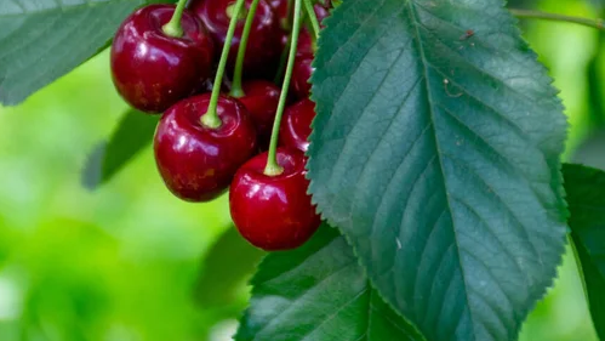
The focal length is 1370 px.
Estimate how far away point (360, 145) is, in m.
0.279
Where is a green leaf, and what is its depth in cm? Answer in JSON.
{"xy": [440, 154], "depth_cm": 27.7}
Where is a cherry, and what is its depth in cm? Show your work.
Location: (160, 58)
Edge pixels: (121, 95), (199, 20)
Apparent span = sqrt((199 - 121)^2 + (95 - 20)^2) = 108 px
Real span ≈ 2.4 cm
Distance = focal length * real span / apparent span = 1370 * 2.4 / 108 = 30.4 cm
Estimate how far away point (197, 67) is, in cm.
31.2
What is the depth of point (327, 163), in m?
0.278
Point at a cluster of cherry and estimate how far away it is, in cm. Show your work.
Location: (235, 117)
Edge pixels: (170, 5), (296, 245)
Apparent span = sqrt((296 - 170)^2 + (245 - 5)^2) = 271 px
Real span ≈ 6.0 cm
Distance = focal length * real span / apparent span = 1370 * 6.0 / 271 = 30.3 cm
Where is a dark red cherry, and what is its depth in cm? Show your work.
Location: (203, 147)
Edge pixels: (167, 187), (240, 103)
Apparent span = sqrt((240 - 167)^2 + (187 - 103)^2) = 111 px
Real span ≈ 2.4 cm
Distance = focal length * real span / apparent span = 1370 * 2.4 / 111 = 29.6 cm
